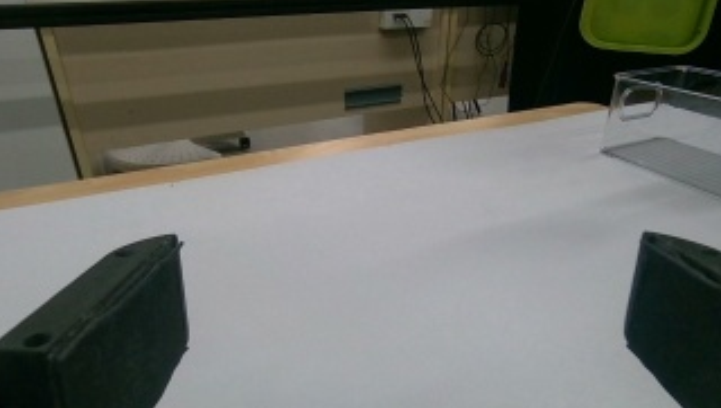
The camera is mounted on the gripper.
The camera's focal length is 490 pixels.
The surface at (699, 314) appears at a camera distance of 0.080 m.
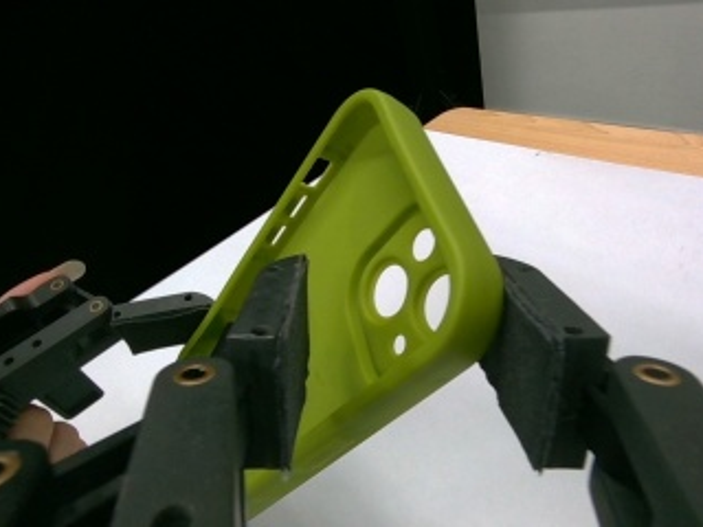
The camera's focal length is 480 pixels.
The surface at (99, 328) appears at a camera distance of 0.187 m.
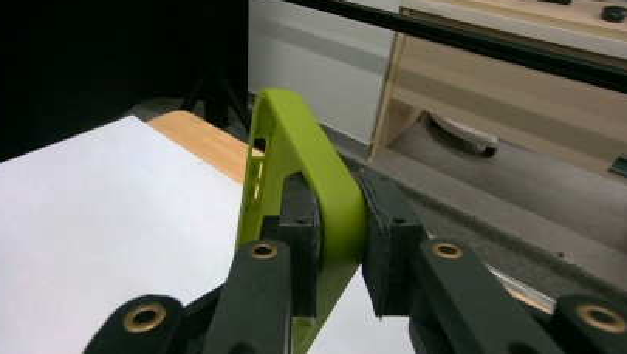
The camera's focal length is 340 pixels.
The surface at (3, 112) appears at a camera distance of 1.034 m.
